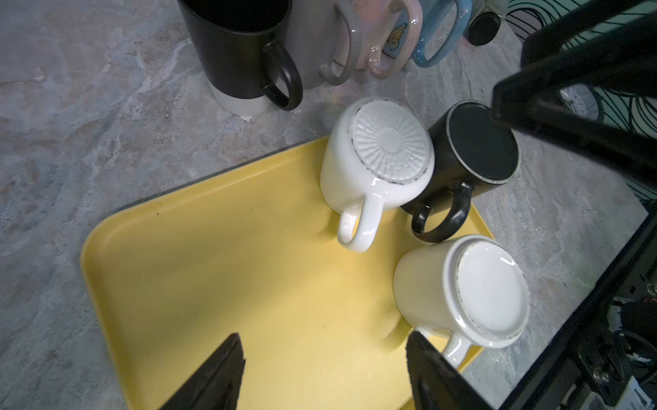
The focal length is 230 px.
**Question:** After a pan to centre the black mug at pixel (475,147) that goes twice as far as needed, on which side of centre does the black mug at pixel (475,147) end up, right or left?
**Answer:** left

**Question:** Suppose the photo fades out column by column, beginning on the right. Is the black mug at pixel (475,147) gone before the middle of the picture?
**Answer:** yes

